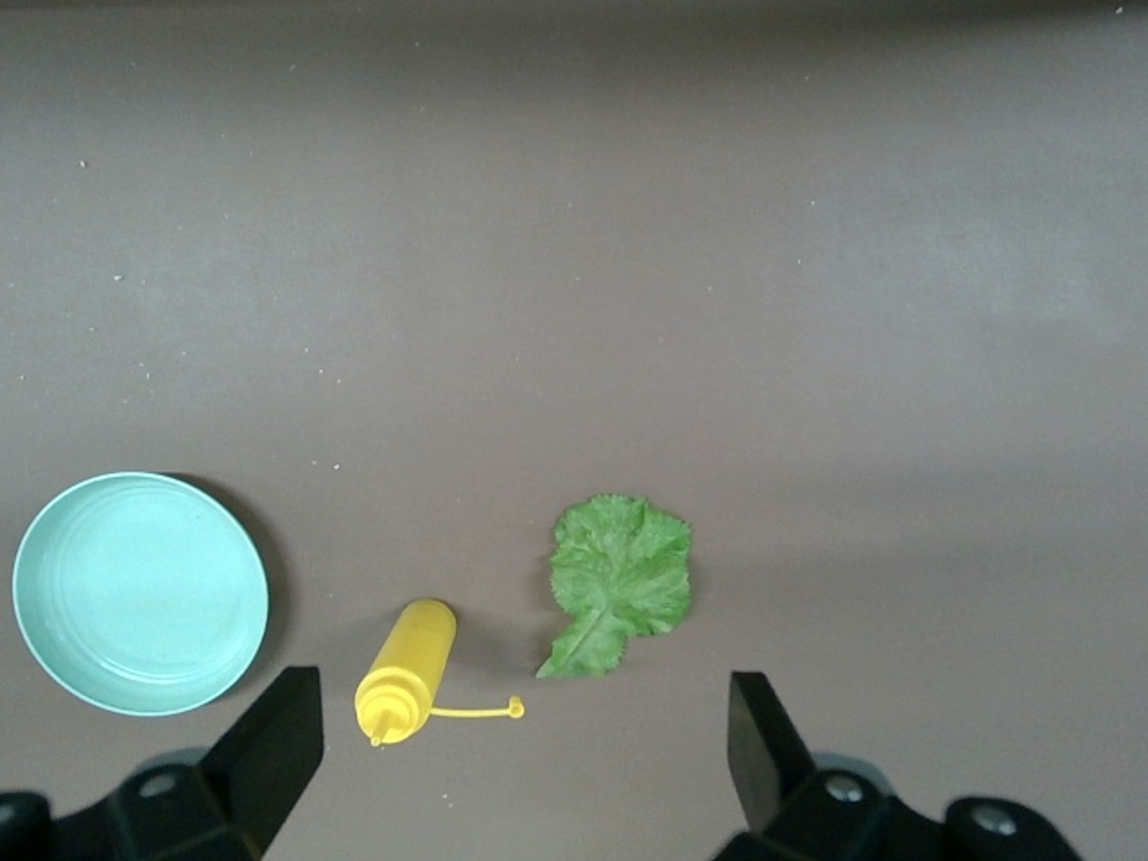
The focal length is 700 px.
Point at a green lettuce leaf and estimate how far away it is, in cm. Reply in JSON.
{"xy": [619, 578], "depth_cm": 55.5}
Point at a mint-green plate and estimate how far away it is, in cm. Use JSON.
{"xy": [137, 582], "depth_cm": 56.3}
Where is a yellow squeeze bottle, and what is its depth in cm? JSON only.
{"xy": [397, 691], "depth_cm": 42.4}
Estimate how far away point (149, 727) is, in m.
0.582
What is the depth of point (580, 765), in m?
0.588
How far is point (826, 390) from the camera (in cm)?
55.4
